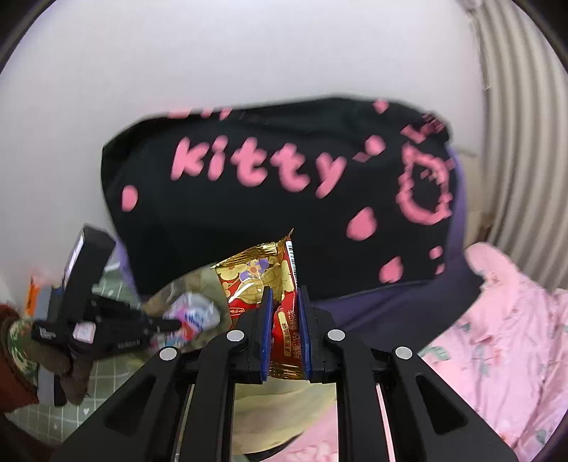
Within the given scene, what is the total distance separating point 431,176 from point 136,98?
749 mm

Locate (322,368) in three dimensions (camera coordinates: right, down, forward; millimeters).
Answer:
(13, 43, 64)

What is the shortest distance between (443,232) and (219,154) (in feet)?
2.24

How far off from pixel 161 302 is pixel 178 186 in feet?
0.56

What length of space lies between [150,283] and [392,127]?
0.67 metres

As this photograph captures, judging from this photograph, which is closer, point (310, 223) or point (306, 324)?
point (306, 324)

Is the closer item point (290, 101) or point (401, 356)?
point (401, 356)

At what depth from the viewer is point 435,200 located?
21.32 inches

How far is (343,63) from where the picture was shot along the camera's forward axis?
40.7 cm

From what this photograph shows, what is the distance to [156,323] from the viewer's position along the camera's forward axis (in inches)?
7.69

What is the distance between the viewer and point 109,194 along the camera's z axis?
0.28 m

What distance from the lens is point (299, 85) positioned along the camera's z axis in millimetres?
399

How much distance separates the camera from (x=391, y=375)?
2.36 inches

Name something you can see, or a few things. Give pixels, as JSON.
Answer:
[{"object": "red-and-gold packet", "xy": [280, 291]}]

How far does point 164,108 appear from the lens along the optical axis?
0.31 metres

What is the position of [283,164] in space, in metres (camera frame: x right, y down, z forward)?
(-0.001, -0.117, 0.334)

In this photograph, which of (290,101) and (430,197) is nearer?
(290,101)

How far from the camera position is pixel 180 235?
300mm
